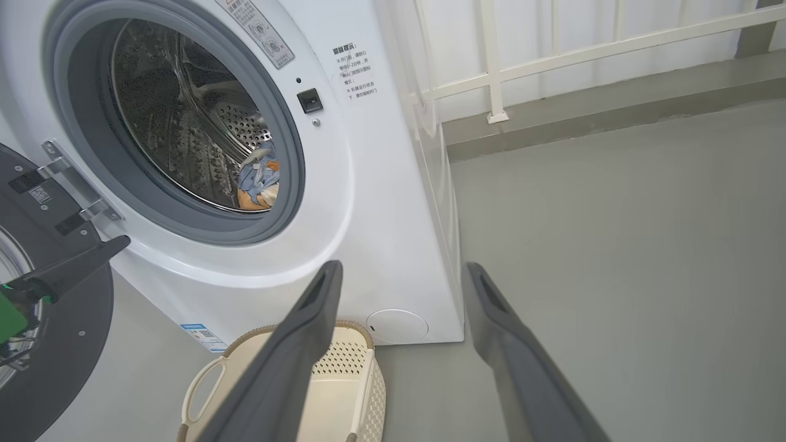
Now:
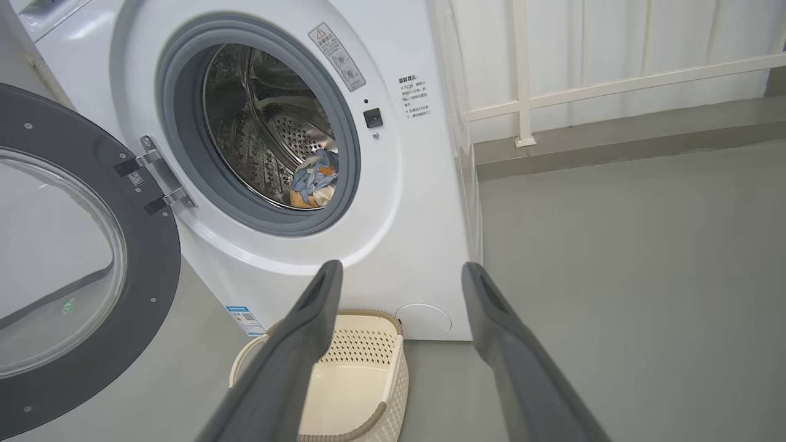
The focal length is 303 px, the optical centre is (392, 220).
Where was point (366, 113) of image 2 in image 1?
[300, 95]
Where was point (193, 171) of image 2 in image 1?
[111, 179]
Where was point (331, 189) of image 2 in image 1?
[278, 187]
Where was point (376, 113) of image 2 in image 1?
[313, 94]
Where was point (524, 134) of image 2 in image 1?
[496, 109]
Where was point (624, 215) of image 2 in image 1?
[603, 190]
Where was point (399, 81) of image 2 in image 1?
[334, 52]
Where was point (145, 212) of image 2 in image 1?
[58, 233]
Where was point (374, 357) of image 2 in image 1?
[342, 368]
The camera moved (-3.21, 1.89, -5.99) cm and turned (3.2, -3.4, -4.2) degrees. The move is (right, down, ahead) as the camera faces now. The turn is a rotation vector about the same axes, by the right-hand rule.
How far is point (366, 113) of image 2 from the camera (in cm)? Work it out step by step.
In image 1: (300, 95)
Lens distortion: small
Without the rotation = (300, 95) rotated by (-3.2, 3.4, 4.2) degrees = (329, 111)
Shift in x = 329 − 366 = -37 px
Pixels from centre = 329 − 392 = -63 px
Depth = (focal length × move right − pixels from centre × move ahead) / shift = (303 × (-3.21) − (-63) × (-5.99)) / (-37) = (-972.63 − 377.37) / (-37) = -1350 / (-37) = 36.5 cm
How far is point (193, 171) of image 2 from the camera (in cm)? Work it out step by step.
In image 1: (111, 179)
Lens distortion: too large to triangulate
Depth by eye ≈ 48.6 cm
